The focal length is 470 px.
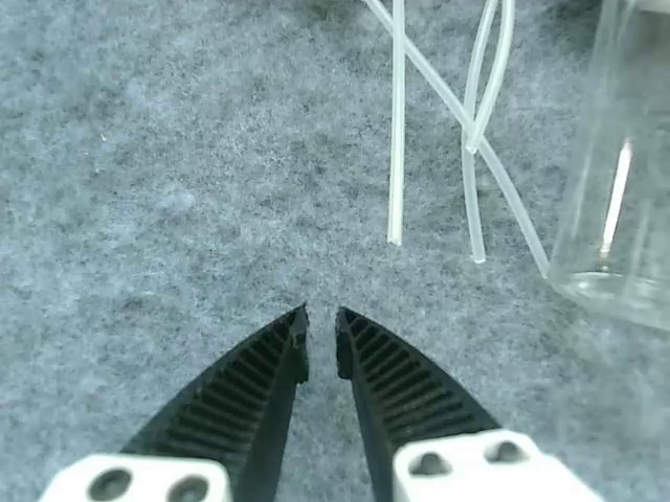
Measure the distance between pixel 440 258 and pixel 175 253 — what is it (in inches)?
2.98

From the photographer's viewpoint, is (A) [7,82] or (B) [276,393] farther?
(A) [7,82]

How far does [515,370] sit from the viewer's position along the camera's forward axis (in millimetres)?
127

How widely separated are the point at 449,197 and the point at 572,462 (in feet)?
0.253

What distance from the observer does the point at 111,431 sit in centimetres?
13.6

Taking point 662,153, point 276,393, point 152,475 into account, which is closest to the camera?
point 152,475

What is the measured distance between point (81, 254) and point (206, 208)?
4.0 centimetres

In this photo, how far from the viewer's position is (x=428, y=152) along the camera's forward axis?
0.133 m

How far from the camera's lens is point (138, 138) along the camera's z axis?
0.460ft

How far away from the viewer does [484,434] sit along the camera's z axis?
81mm

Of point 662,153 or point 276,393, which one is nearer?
point 276,393

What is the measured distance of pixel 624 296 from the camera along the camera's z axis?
12.6cm

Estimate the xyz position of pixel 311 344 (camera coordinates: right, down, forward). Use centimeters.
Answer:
(-0.6, 2.6, 13.2)

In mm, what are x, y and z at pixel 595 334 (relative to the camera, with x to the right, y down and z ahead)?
(69, 22, 126)

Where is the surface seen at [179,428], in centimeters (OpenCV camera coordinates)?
(-2.7, 3.1, 8.3)

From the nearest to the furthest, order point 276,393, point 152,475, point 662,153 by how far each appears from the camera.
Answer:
point 152,475 < point 276,393 < point 662,153

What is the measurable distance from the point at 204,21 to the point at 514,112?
9.3 cm

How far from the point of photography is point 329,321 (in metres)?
0.133

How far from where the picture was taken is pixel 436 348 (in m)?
0.130

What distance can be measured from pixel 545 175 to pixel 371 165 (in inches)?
1.87

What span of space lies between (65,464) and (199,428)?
81mm

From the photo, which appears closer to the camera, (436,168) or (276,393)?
(276,393)

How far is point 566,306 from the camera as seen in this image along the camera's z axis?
0.417 feet
